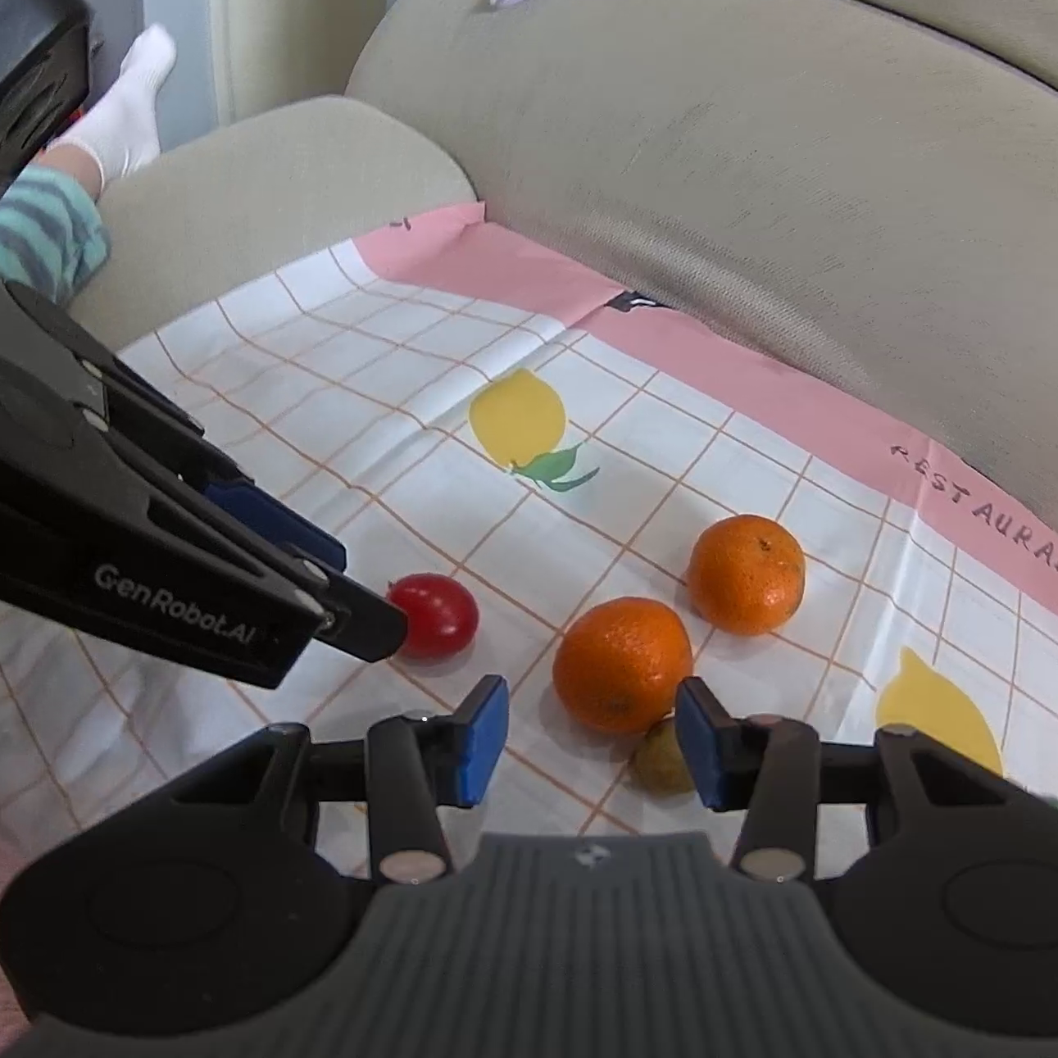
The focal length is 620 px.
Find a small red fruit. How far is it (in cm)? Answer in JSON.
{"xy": [441, 612], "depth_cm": 20.6}
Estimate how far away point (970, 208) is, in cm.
30.2
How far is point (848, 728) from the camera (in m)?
0.213
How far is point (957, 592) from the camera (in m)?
0.272
